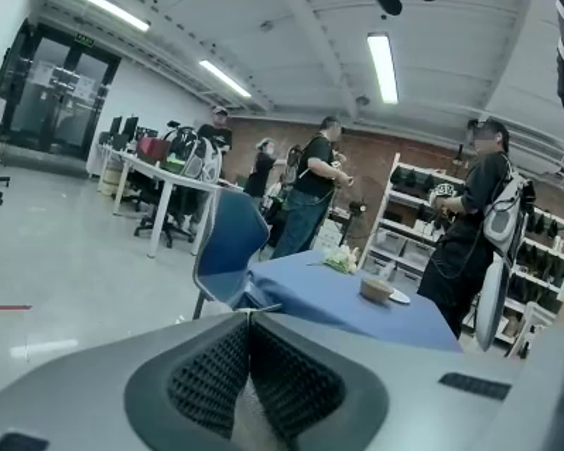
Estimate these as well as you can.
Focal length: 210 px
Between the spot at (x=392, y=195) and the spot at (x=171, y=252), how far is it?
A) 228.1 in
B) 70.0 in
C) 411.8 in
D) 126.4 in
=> D)
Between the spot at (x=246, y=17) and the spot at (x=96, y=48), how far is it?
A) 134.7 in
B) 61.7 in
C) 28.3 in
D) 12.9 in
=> A)
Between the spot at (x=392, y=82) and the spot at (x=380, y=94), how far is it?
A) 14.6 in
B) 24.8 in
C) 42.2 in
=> C)
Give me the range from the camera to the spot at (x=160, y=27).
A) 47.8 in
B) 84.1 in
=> B)
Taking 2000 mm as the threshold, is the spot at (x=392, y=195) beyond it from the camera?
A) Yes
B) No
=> A)
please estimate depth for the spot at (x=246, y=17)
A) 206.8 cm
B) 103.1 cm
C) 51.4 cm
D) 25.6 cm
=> A)
